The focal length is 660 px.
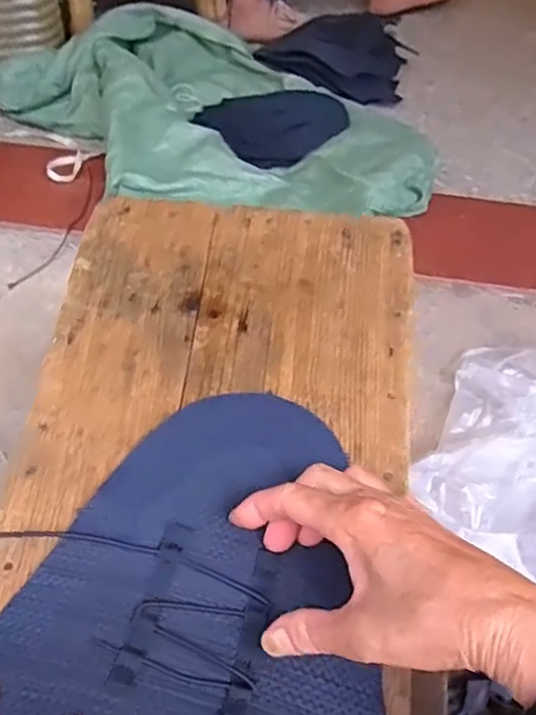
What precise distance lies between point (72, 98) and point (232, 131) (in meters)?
0.291

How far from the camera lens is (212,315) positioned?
1.509 ft

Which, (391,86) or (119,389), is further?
(391,86)

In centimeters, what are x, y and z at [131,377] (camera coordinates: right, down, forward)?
(-9.0, 1.4, 43.2)

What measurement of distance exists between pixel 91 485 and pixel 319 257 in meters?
0.229

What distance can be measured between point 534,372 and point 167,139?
2.213ft

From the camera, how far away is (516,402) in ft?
2.864

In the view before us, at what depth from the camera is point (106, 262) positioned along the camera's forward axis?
19.14 inches

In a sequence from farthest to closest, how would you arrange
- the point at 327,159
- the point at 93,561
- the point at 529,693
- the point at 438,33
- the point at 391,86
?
the point at 438,33, the point at 391,86, the point at 327,159, the point at 93,561, the point at 529,693

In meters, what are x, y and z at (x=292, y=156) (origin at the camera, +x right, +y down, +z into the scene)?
(0.038, -0.327, 1.157)

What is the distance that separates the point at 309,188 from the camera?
1.104 metres

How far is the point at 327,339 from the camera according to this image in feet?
1.473

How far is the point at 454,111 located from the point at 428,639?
4.058 feet

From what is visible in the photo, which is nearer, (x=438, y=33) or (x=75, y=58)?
(x=75, y=58)

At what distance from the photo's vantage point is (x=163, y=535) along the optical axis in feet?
1.187

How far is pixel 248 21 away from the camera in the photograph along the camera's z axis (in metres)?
1.431

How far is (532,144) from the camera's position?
50.00 inches

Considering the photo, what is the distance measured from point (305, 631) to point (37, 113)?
1138 millimetres

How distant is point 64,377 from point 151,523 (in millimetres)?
124

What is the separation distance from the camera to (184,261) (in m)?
0.488

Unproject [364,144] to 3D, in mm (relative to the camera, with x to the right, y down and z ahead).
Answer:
(160, -349, 1176)

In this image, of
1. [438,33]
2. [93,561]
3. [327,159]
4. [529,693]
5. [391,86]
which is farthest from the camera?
[438,33]

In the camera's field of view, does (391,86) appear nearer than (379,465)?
No
